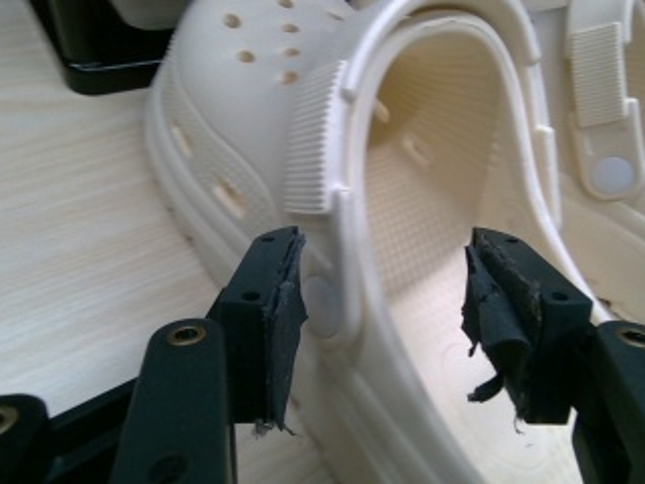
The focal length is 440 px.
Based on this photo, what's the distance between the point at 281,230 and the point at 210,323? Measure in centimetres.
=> 3.1 cm.
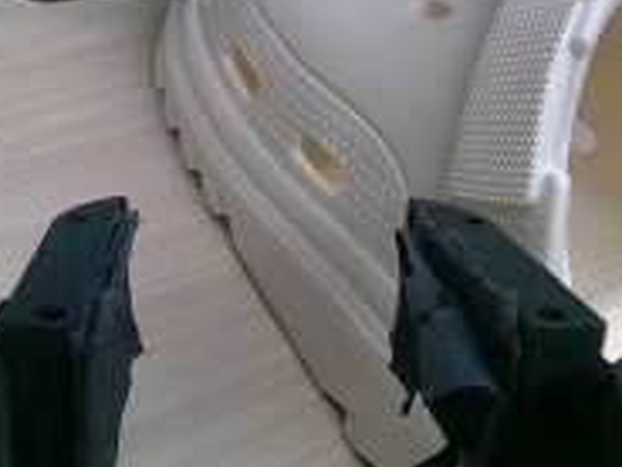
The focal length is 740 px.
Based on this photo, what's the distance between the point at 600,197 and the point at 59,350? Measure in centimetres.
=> 17.2 cm.
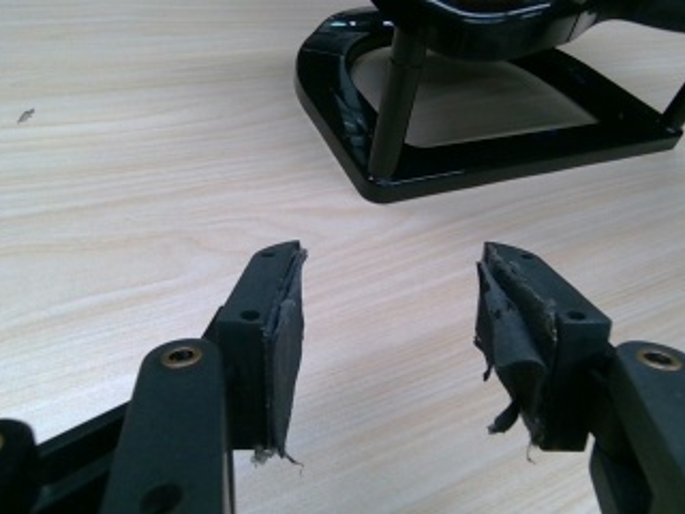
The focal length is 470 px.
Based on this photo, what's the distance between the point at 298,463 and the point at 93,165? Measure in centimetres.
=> 19.5 cm.
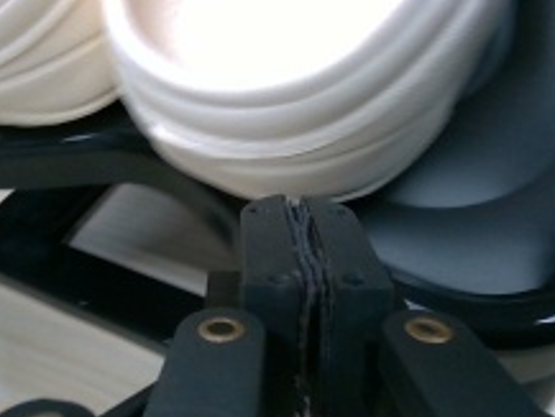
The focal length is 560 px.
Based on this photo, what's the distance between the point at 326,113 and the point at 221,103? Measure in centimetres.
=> 2.3 cm.
